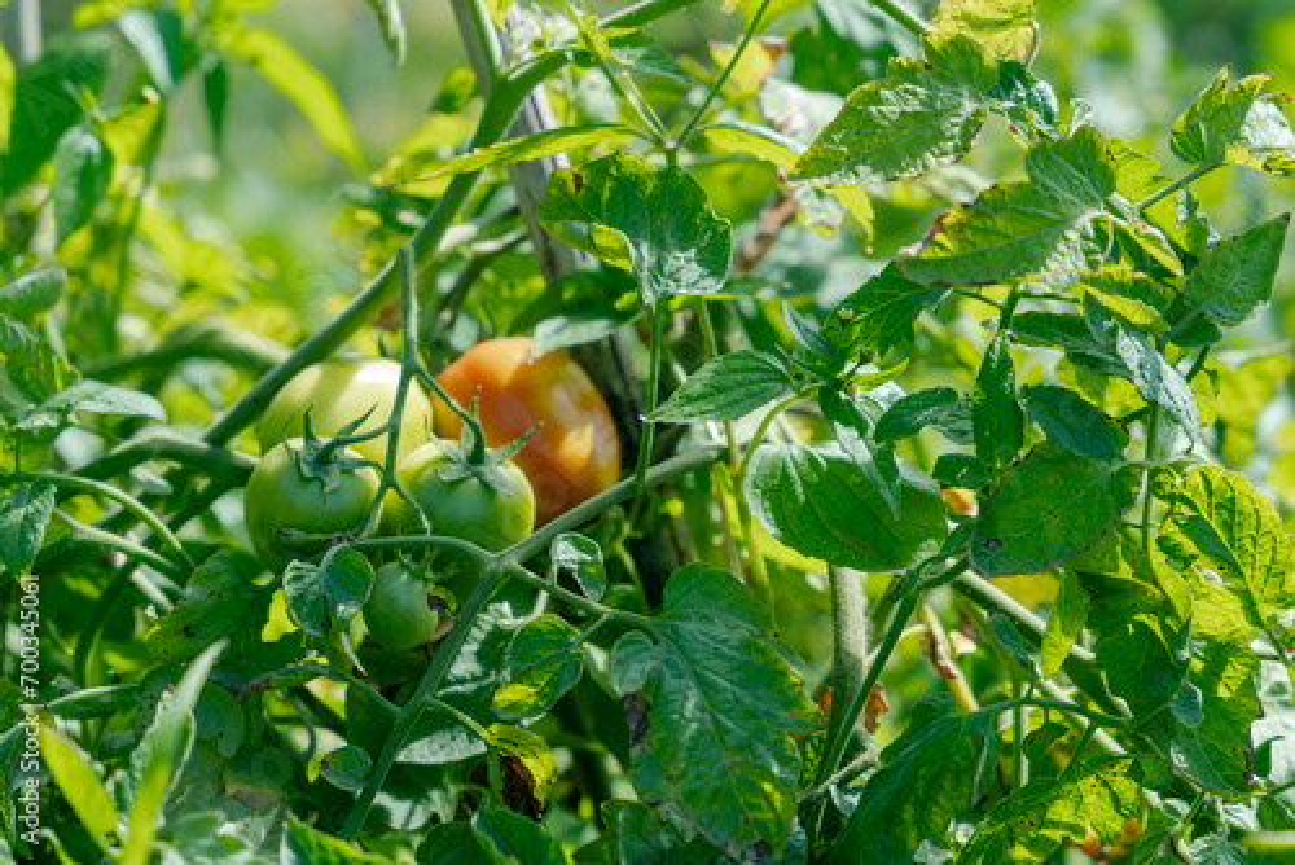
Question: Give the depth of the unripe tomato fruit located at (545,405) relative to the camera. Report lengths in inches. Number only.
Answer: 24.9

Question: Give the depth of the green leaf located at (716,713) relative to the camera. Report lengths in inches. Number only.
Answer: 18.8

Question: Give the depth of the green tomato located at (348,405) relative to the camera. Report lengths in inches. Number only.
Answer: 23.5

Question: Give the depth of the tomato calyx located at (480,457) relative to the camera. Report lengths in inches. Number only.
Answer: 21.2

Question: Give the depth of the tomato cluster relative to the camera. Report lengths in inches. Number only.
Answer: 21.6

Question: what length is the green leaf located at (716,713)
Report lengths in inches. Number only.
Answer: 3.1

